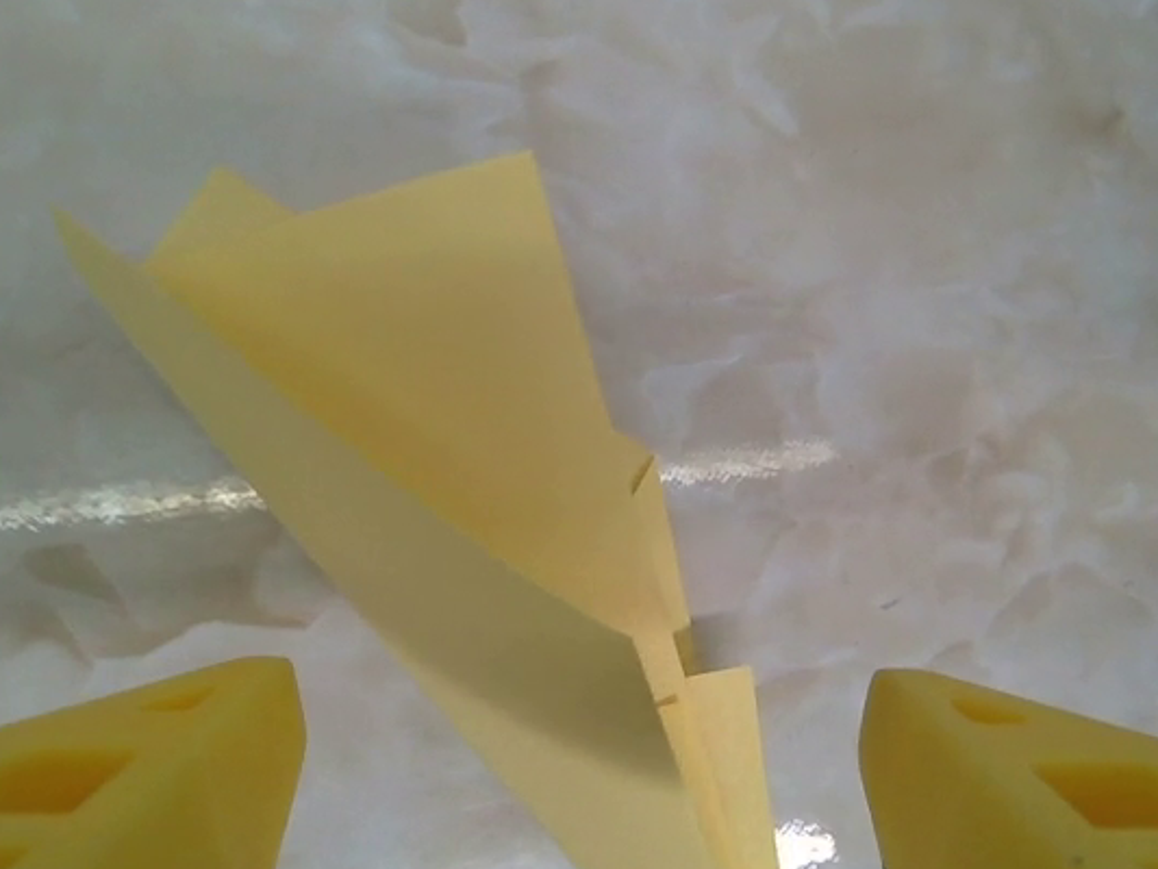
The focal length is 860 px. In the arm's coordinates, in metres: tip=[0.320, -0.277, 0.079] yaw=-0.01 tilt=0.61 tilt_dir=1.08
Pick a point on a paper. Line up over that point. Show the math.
Paper: pixel (379, 353)
Going straight down, the gripper lands at: (475, 608)
Gap right in the image ≈ -0.018 m
Gap up in the image ≈ 0.046 m
Image right, in the arm's axes = (cos(yaw), sin(yaw)) = (cos(-0.01), sin(-0.01)) = (1.000, -0.010)
Image up, in the arm's axes = (-sin(yaw), cos(yaw)) = (0.010, 1.000)
Move = gap right · image right + gap up · image up = -0.018 · (1.000, -0.010) + 0.046 · (0.010, 1.000) = (-0.018, 0.046) m
Target = tip + move = (0.320, -0.277) + (-0.018, 0.046) = (0.302, -0.231) m
Length of the move = √((-0.018)² + 0.046²) = 0.049 m
Already lined up (within 0.02 m)? 0.049 ≥ 0.02, so no
